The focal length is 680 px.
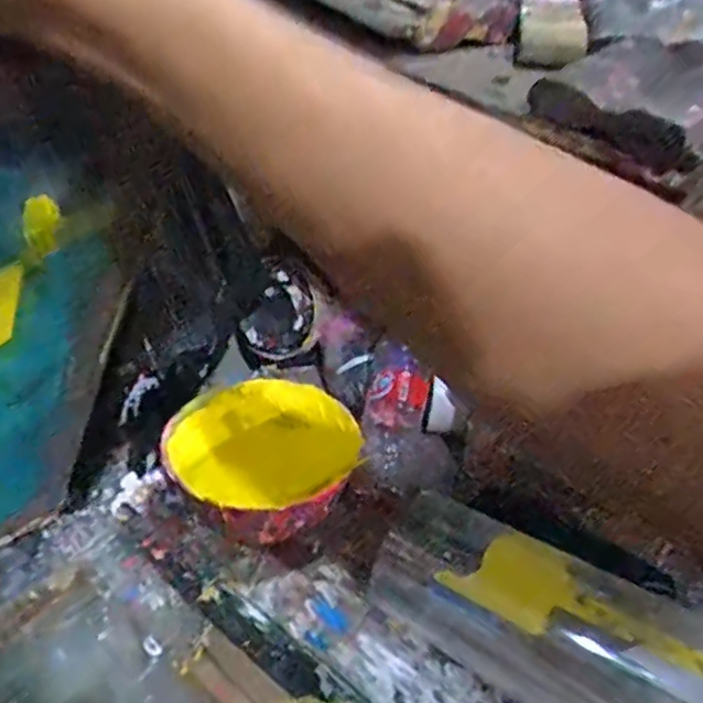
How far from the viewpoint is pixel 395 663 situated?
52.0cm

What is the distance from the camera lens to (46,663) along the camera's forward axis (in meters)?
0.518

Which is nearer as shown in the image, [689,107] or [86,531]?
[689,107]

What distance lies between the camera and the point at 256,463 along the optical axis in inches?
26.34

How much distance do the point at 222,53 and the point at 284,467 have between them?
0.536m

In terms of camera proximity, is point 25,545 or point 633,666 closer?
point 633,666

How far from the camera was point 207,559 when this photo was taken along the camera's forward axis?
1.950ft

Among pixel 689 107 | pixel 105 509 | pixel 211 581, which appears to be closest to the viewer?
pixel 689 107

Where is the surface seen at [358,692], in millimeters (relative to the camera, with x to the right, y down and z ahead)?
(5, 250, 500)

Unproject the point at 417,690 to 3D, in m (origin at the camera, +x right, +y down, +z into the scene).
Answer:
(0.048, 0.250, 0.502)

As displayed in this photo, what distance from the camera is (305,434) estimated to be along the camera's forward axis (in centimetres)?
67.5

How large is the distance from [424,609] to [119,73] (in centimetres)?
44.2

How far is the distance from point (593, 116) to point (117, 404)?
0.526m

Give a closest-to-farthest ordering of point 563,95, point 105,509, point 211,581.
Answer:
point 563,95, point 211,581, point 105,509

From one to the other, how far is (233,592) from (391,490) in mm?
161

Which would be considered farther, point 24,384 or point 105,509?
point 105,509

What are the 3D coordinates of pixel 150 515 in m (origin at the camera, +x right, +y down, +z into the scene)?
(-0.187, 0.152, 0.635)

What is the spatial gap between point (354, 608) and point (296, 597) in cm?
4.8

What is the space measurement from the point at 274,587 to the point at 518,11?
1.561ft

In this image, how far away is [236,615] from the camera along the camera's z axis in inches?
21.71

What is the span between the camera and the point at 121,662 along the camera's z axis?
0.516 metres

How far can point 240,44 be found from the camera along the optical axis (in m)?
0.163

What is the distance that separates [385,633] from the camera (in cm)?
54.4
